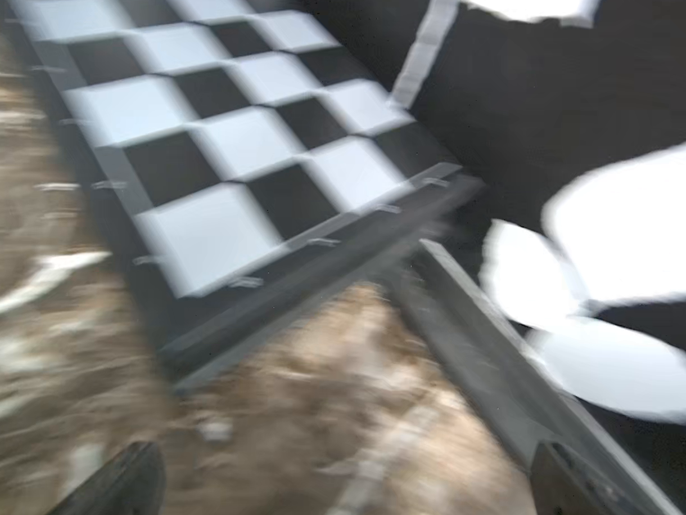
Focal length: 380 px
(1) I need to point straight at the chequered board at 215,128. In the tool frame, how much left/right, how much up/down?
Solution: left: 65 millimetres / up: 50 millimetres
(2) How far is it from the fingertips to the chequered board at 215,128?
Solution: 154 millimetres
